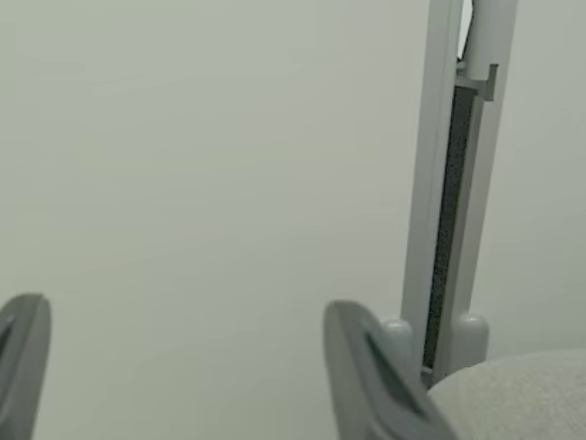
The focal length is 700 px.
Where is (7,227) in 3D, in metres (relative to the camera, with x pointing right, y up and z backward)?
(-0.283, -0.006, -0.661)

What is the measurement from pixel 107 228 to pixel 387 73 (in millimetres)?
303

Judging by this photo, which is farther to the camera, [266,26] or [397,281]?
[397,281]

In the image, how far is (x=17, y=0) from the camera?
0.599 meters

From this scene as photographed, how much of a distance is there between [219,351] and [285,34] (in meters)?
0.327

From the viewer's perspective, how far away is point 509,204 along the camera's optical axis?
73.5 centimetres

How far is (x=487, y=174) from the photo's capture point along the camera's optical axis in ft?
2.363

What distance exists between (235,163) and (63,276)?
210 mm

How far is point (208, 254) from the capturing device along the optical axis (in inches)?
27.55

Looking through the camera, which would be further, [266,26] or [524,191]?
[524,191]

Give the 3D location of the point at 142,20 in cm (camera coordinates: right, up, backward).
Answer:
(-13.4, 17.6, -62.1)

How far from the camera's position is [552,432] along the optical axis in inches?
15.68

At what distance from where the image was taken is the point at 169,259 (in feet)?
2.283

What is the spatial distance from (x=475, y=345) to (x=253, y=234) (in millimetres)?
278

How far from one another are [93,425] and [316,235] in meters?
0.328

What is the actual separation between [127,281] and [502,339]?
41.4cm

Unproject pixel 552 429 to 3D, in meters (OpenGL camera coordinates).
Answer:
(0.144, -0.117, -0.401)

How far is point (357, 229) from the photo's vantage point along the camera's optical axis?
715 mm

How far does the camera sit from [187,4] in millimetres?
623

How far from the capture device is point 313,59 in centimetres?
65.4
